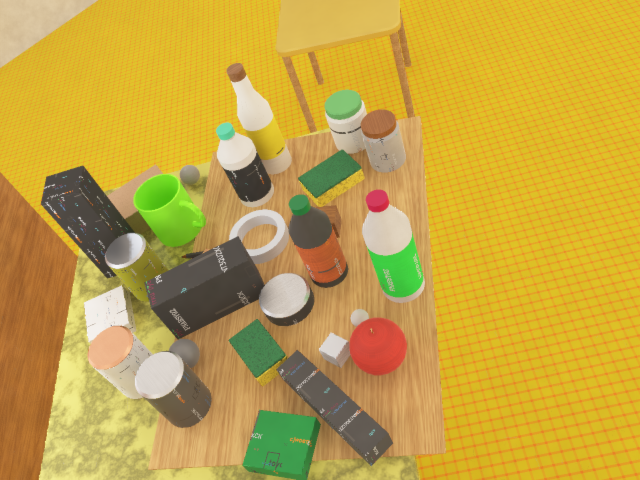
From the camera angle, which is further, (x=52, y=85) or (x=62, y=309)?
(x=52, y=85)

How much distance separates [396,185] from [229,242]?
1.049 ft

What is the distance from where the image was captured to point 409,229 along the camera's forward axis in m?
0.927

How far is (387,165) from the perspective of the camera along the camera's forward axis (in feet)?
3.884

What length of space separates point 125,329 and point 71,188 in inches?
10.07

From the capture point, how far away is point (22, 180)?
9.926 ft

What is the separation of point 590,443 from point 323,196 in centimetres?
102.1

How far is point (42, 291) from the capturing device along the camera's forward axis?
1384 millimetres

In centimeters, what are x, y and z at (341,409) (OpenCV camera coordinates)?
(2.9, 23.0, 90.3)

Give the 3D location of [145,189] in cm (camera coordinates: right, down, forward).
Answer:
(-32.0, -9.3, 121.8)

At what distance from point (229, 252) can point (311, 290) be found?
0.144 metres

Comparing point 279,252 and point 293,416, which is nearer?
point 293,416

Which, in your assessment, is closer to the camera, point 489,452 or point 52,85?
point 489,452

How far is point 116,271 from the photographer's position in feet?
3.618

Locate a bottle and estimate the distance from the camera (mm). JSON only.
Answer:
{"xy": [243, 167], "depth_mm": 1165}

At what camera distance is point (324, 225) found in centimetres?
99.2

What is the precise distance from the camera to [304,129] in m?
2.715

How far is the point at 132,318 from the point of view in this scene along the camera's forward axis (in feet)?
3.760

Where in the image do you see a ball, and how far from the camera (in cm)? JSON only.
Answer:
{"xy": [186, 351], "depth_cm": 102.4}
